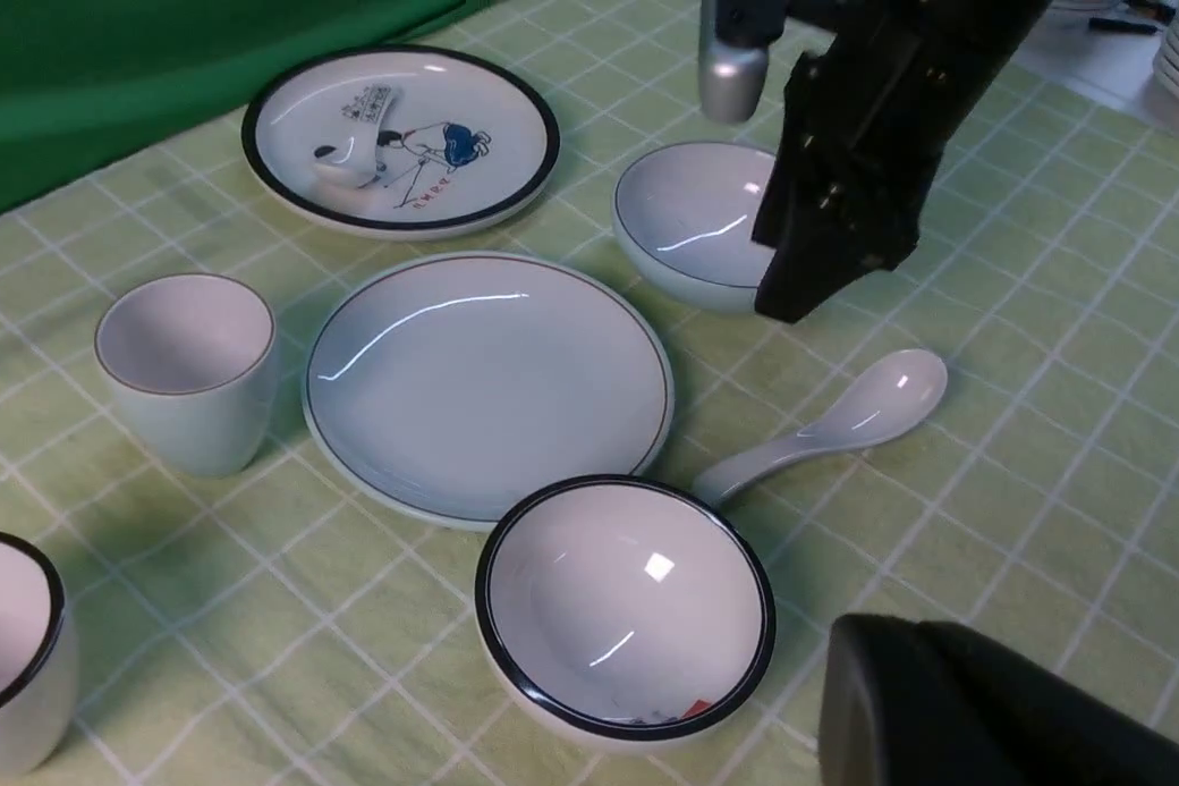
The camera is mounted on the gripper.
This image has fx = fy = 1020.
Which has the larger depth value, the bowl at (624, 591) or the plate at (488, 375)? the plate
